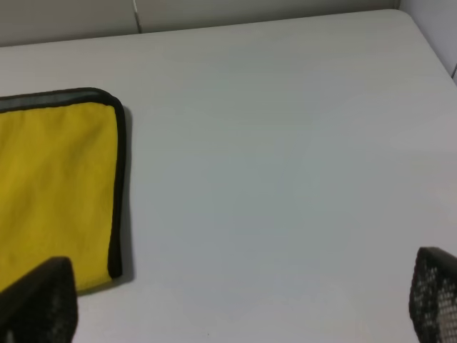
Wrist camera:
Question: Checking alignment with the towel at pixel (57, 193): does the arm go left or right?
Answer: My answer: left.

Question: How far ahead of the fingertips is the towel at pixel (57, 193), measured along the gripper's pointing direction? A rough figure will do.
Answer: 12 inches in the pointing direction.

